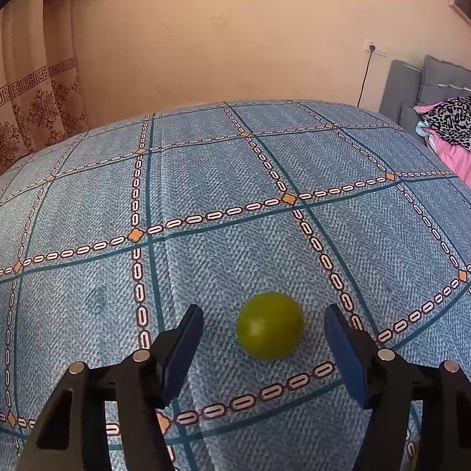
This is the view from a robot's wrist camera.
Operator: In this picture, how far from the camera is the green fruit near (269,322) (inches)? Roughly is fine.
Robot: Approximately 4 in.
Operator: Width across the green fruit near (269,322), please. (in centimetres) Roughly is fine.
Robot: It measures about 3 cm.
